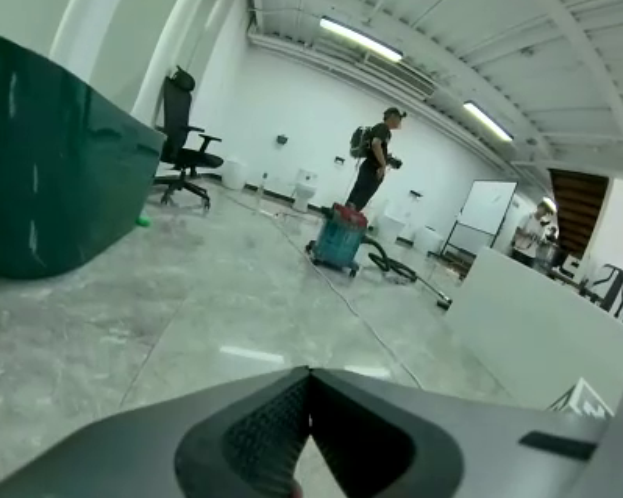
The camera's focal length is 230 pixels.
Seen from the camera, the person at 372,163 lies further off than the office chair at 185,138 by about 0.90 m.
Along the camera's viewing axis, point 186,131 is 1.72 m out.
The Euclidean distance from the office chair at 185,138 to the person at 372,163 measures 2.03 m.
Point 170,352 and point 378,259 are 1.92 m apart.
The z-distance from the camera to point 231,119 is 3.87 m.
Measured point to point, point 194,108 and point 231,119 are 1.48 m apart.
Point 492,230 sits 3.23 m from the camera.
